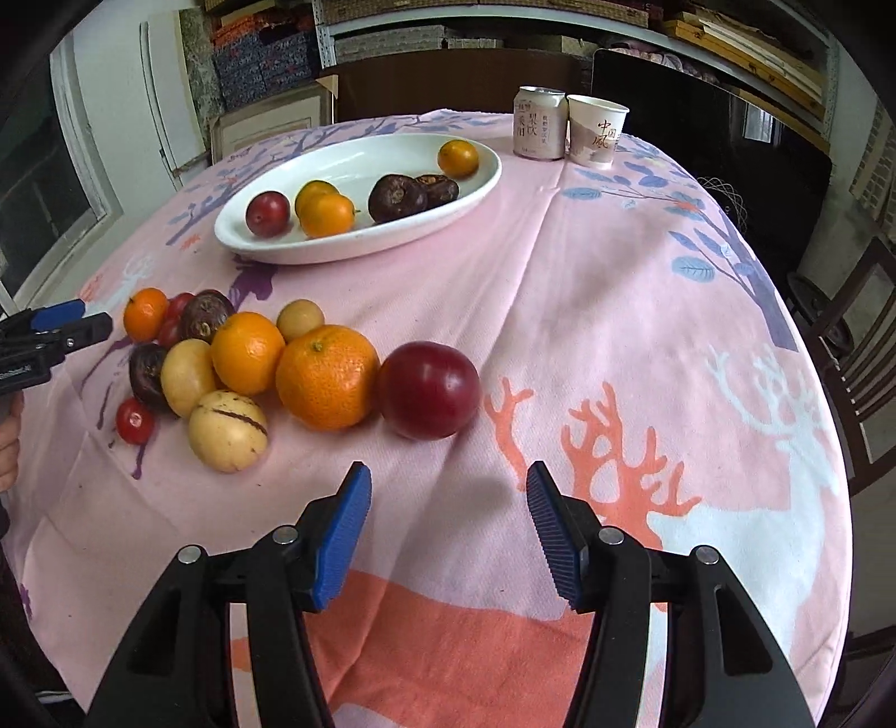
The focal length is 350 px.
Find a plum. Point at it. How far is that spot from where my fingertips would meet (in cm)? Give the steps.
Where the fingertips would meet: at (453, 477), depth ≈ 12.9 cm
Plum: at (430, 391), depth ≈ 12.2 cm
Forward = object depth - fingertip depth = 12.2 - 12.9 = -0.7 cm
Right of the fingertips ≈ -0.8 cm
Down from the fingertips ≈ -3.3 cm
Straight-line distance = sqrt(forward^2 + right^2 + down^2) = sqrt((-0.7)^2 + (-0.8)^2 + (-3.3)^2) = 3.5 cm
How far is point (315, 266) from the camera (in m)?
0.221
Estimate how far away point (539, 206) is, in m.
0.259
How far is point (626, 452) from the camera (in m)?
0.137
